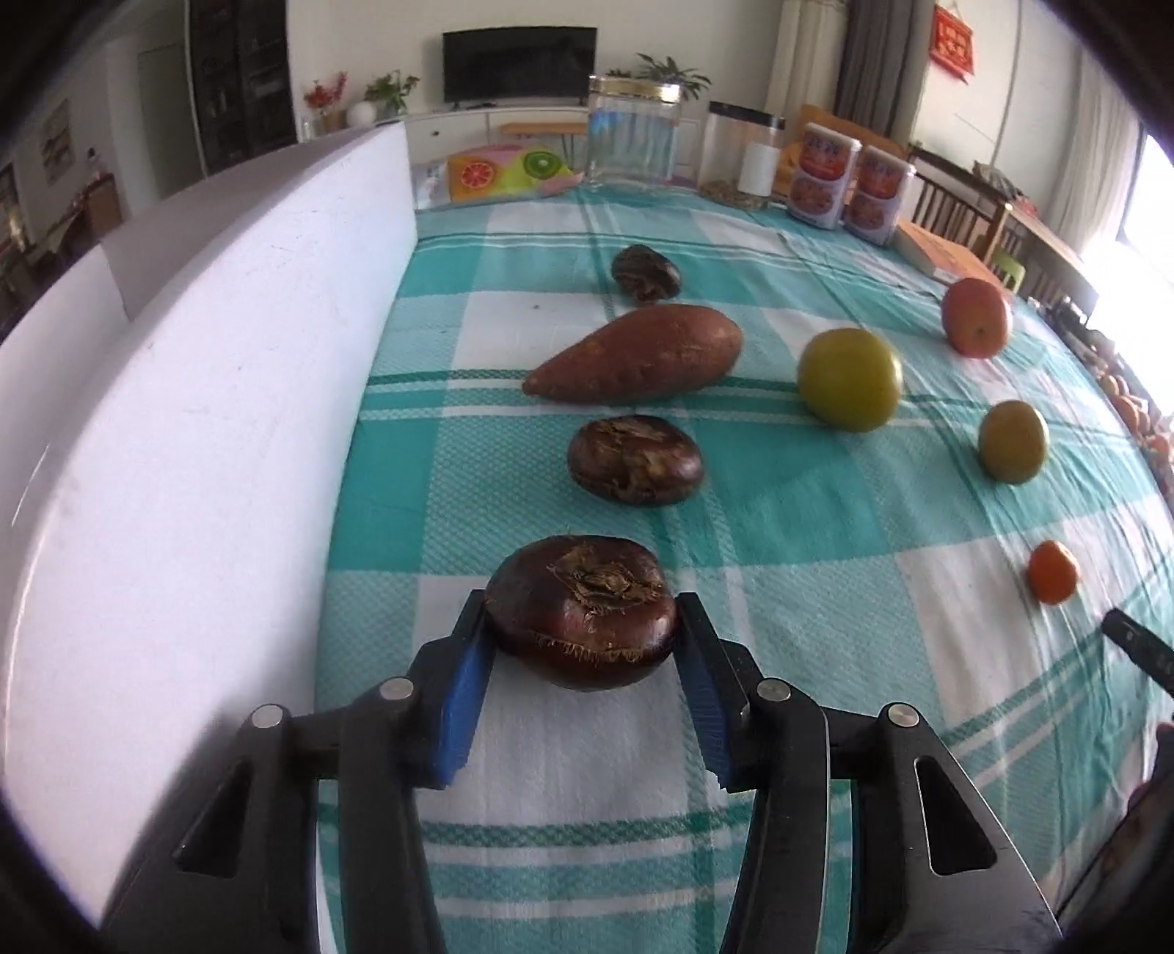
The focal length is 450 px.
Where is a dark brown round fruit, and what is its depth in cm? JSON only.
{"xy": [585, 610], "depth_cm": 9.6}
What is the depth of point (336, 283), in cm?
14.3
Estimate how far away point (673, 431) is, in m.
0.148
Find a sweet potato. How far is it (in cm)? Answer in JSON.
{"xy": [654, 352], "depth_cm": 16.2}
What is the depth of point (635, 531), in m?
0.148
